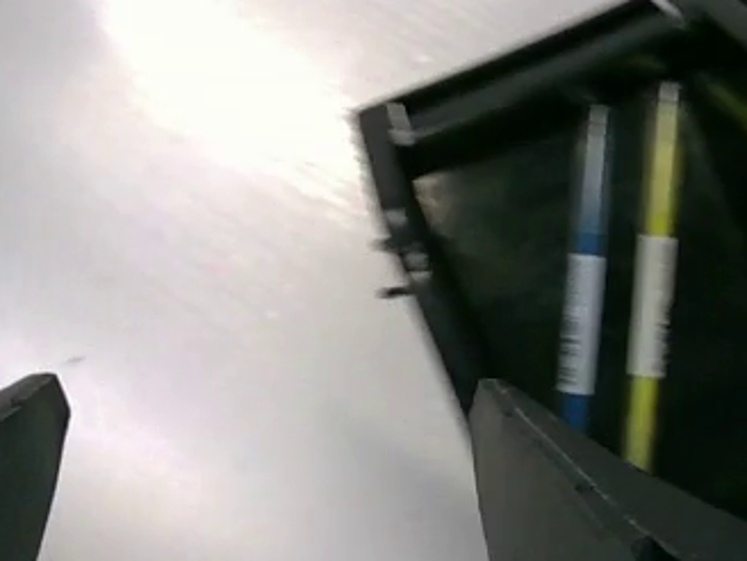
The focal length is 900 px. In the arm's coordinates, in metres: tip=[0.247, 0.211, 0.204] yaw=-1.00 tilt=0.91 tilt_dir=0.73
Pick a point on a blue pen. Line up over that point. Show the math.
Blue pen: pixel (593, 151)
Going straight down, the gripper lands at: (388, 349)
Error right in the picture ≈ 0.074 m
Error up in the picture ≈ 0.070 m
Picture right, in the arm's axes = (cos(yaw), sin(yaw)) = (cos(-1.00), sin(-1.00)) = (0.540, -0.841)
Picture up, in the arm's axes = (-sin(yaw), cos(yaw)) = (0.841, 0.540)
Move = error right * picture right + error up * picture up = 0.074 * (0.540, -0.841) + 0.070 * (0.841, 0.540) = (0.099, -0.024) m
Goal = tip + move = (0.247, 0.211) + (0.099, -0.024) = (0.346, 0.187) m
Distance to move = sqrt(0.099^2 + (-0.024)^2) = 0.102 m
Lined up to begin with (within 0.02 m)? 0.102 >= 0.02, so no
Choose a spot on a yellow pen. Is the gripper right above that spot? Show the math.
Yellow pen: pixel (666, 151)
Going straight down, the gripper lands at: (388, 349)
Error right in the picture ≈ 0.098 m
Error up in the picture ≈ 0.069 m
Picture right, in the arm's axes = (cos(yaw), sin(yaw)) = (cos(-1.00), sin(-1.00)) = (0.540, -0.841)
Picture up, in the arm's axes = (-sin(yaw), cos(yaw)) = (0.841, 0.540)
Move = error right * picture right + error up * picture up = 0.098 * (0.540, -0.841) + 0.069 * (0.841, 0.540) = (0.111, -0.045) m
Goal = tip + move = (0.247, 0.211) + (0.111, -0.045) = (0.358, 0.166) m
Distance to move = sqrt(0.111^2 + (-0.045)^2) = 0.120 m
Lined up (within 0.02 m)? 0.120 >= 0.02, so no
